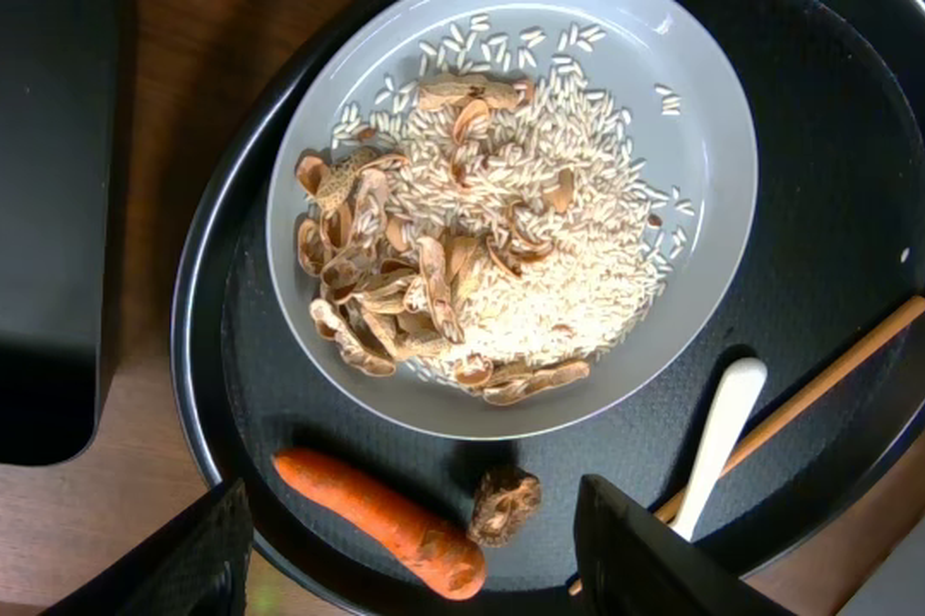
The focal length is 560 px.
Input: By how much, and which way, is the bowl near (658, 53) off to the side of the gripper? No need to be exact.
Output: Right: 9 cm.
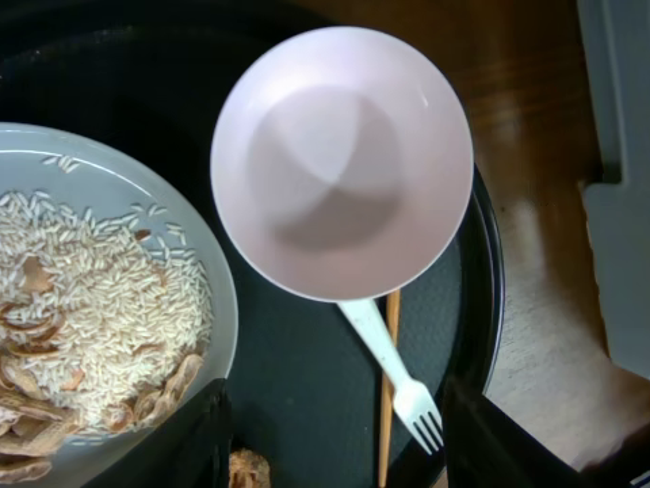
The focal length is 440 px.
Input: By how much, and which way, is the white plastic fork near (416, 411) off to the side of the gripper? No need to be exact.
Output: Right: 5 cm.
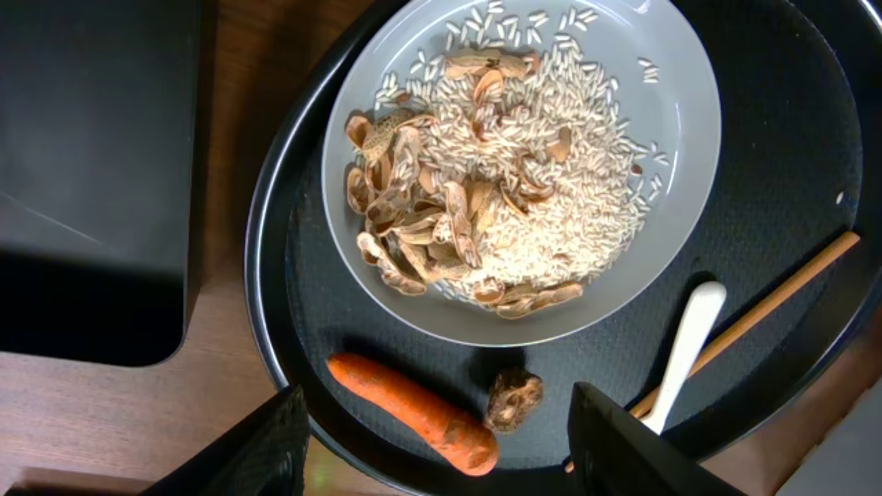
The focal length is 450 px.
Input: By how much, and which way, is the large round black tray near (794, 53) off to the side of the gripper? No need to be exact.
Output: Right: 17 cm.
